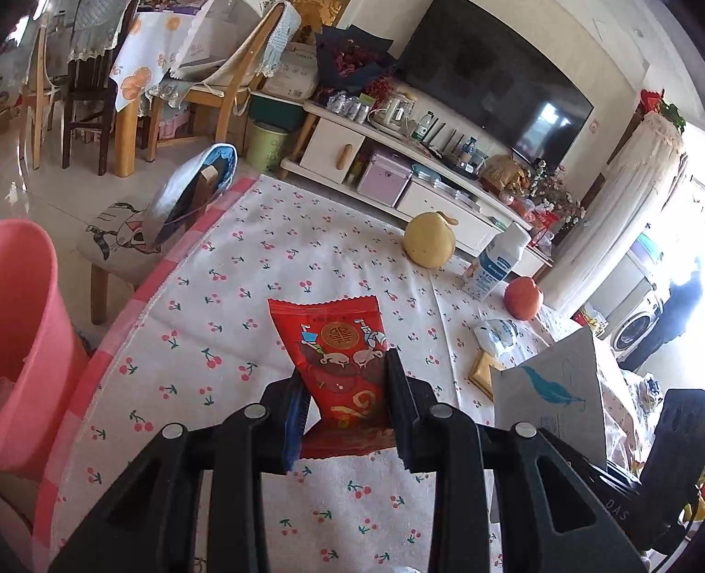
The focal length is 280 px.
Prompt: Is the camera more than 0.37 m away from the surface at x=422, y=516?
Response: no

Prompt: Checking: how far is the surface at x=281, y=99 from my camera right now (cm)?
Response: 116.2 cm

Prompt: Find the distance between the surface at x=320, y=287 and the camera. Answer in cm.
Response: 29.4 cm

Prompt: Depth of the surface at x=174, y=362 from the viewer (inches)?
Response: 6.7 in

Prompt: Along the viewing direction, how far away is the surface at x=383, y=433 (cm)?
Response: 9.4 cm

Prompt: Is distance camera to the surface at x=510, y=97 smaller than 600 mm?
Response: no

